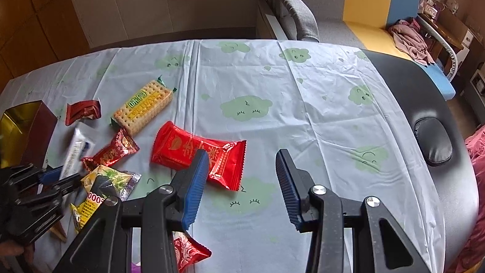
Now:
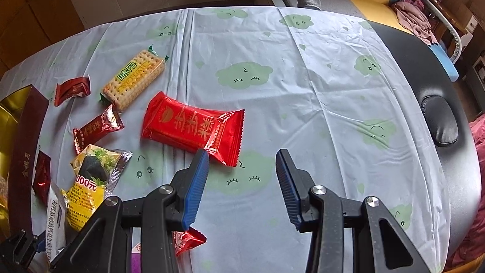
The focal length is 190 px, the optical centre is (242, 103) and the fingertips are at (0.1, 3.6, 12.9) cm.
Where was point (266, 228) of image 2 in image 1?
[266, 245]
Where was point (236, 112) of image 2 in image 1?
[239, 143]
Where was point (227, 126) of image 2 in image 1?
[230, 154]
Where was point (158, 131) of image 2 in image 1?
[168, 157]
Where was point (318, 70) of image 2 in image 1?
[314, 103]
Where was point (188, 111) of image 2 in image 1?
[195, 140]
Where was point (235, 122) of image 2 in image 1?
[237, 151]
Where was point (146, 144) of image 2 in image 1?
[156, 169]
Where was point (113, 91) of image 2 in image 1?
[124, 117]
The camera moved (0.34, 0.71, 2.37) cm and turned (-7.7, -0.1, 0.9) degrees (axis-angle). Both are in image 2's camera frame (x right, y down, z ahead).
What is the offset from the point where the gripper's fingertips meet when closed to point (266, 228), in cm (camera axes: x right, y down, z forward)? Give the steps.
Match in image 1: (266, 245)
Lens distortion: too large to triangulate
Estimated depth ≈ 14.8 cm
Right of the camera ≈ 2.3 cm
Down from the camera ≈ 11.7 cm
Offset = (right, down, depth) - fingertips = (2.3, 11.7, 14.8) - (0.1, 3.6, 12.9) = (2.2, 8.1, 1.9) cm
Is that point where the fingertips would close? no
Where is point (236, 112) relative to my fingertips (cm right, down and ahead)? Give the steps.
Match in image 1: (239, 143)
Lens distortion: small
Without the rotation = (239, 143) rotated by (7.7, 0.1, -0.9) degrees = (240, 117)
Disparity in y = 117 - 112 = 5 px, too small to triangulate
Estimated depth ≈ 20.2 cm
Right of the camera = (x - centre x) * depth / focal length = (236 - 242) * 20.2 / 190 = -0.6 cm
Down from the camera = (y - centre y) * depth / focal length = (112 - 103) * 20.2 / 190 = 1.0 cm
Offset = (right, down, depth) - fingertips = (-0.6, 1.0, 20.2) - (0.1, 3.6, 12.9) = (-0.7, -2.6, 7.3) cm
Is that point where the fingertips would close? no
